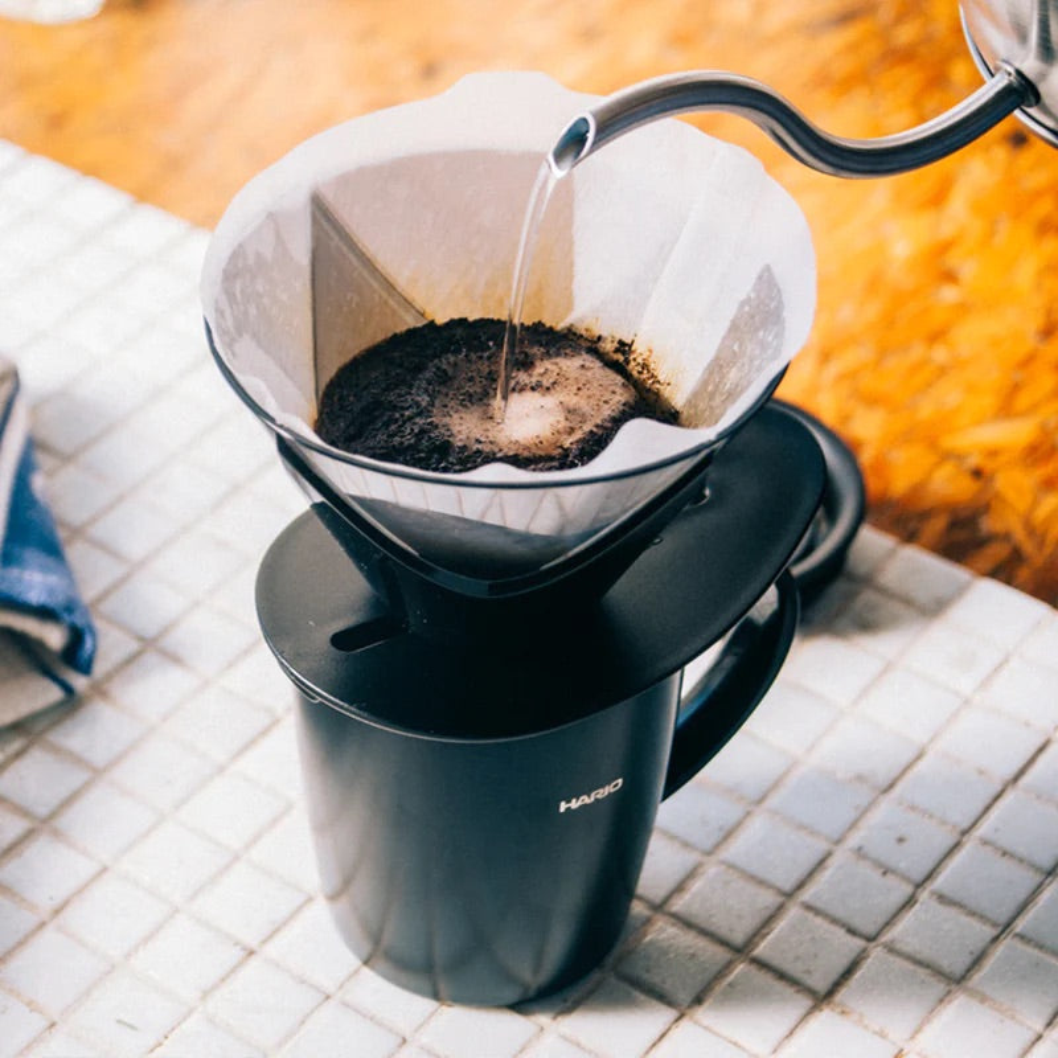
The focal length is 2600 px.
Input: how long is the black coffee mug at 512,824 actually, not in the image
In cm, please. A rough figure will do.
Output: ~12 cm
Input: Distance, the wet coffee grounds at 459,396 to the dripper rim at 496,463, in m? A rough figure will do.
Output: ~0.06 m
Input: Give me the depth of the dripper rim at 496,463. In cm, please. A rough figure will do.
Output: ~47 cm
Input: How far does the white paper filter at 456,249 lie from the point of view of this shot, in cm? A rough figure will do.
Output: ~54 cm
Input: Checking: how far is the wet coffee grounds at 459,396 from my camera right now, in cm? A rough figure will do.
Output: ~53 cm
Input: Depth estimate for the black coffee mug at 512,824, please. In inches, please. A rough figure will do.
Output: ~22 in
